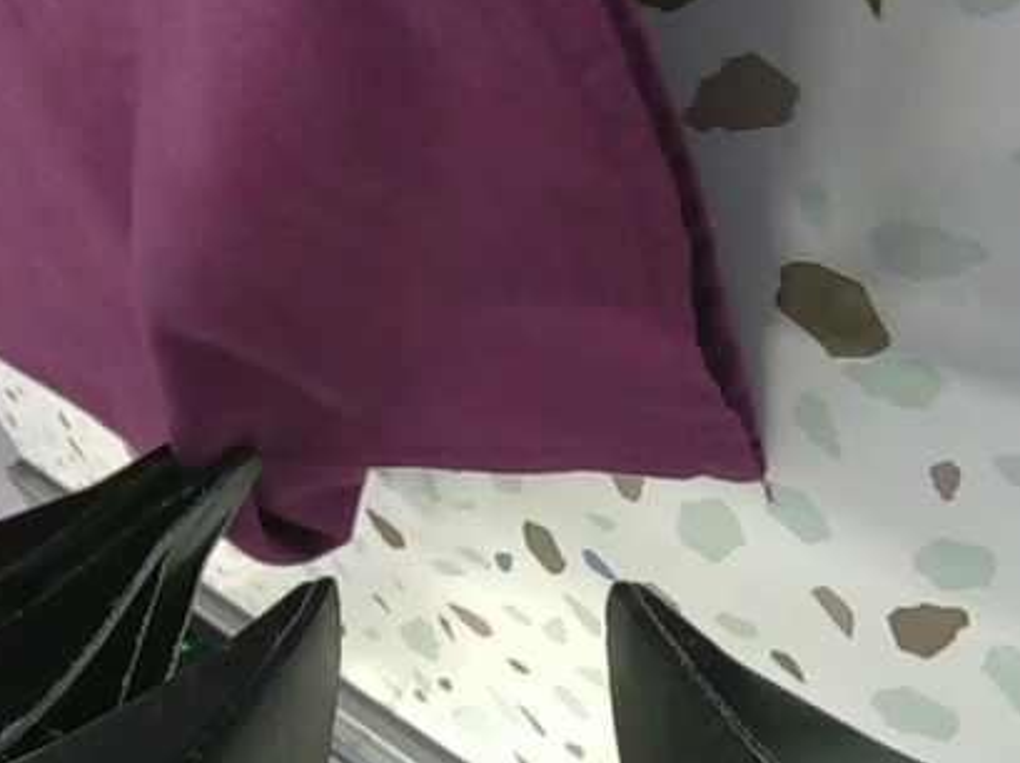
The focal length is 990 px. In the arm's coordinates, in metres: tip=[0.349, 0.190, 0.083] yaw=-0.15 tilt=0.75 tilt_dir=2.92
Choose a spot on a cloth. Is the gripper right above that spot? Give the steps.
Cloth: at (303, 235)
Going straight down, the gripper lands at: (714, 387)
Offset right in the picture ≈ -0.064 m
Offset up in the picture ≈ 0.024 m
Picture right, in the arm's axes = (cos(yaw), sin(yaw)) = (cos(-0.15), sin(-0.15)) = (0.989, -0.149)
Picture up, in the arm's axes = (-sin(yaw), cos(yaw)) = (0.149, 0.989)
Move = offset right × picture right + offset up × picture up = -0.064 × (0.989, -0.149) + 0.024 × (0.149, 0.989) = (-0.060, 0.033) m
Target = tip + move = (0.349, 0.190) + (-0.060, 0.033) = (0.289, 0.223) m
Distance to move = √((-0.060)² + 0.033²) = 0.068 m
Lined up (within 0.02 m)? 0.068 ≥ 0.02, so no
